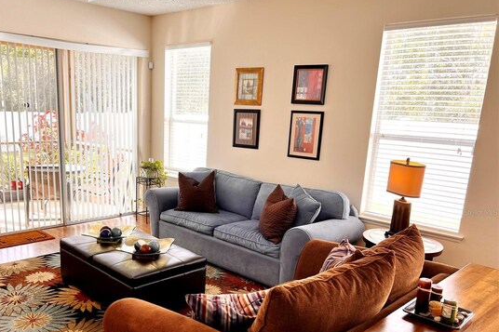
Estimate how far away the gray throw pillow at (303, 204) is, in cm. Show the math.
Endpoints: (297, 184), (306, 224)
True span ≈ 36.6 cm
Span in pixels = √((306 - 297)² + (224 - 184)²) = 41 px
Focal length ≈ 430 px
Distance = focal length × true span / span in pixels = 430 × 36.6 / 41 = 383.9 cm
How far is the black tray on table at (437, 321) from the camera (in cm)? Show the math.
Endpoints: (402, 308), (470, 320)
True span ≈ 28.1 cm
Span in pixels = √((470 - 402)² + (320 - 308)²) = 69 px
Distance = focal length × true span / span in pixels = 430 × 28.1 / 69 = 175.1 cm
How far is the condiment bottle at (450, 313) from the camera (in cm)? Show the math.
Endpoints: (449, 300), (449, 323)
True span ≈ 9.4 cm
Span in pixels = 323 - 300 = 23 px
Distance = focal length × true span / span in pixels = 430 × 9.4 / 23 = 175.7 cm
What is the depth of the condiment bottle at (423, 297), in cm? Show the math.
Endpoints: (425, 278), (421, 313)
True span ≈ 14.7 cm
Span in pixels = √((425 - 421)² + (313 - 278)²) = 35 px
Distance = focal length × true span / span in pixels = 430 × 14.7 / 35 = 180.6 cm
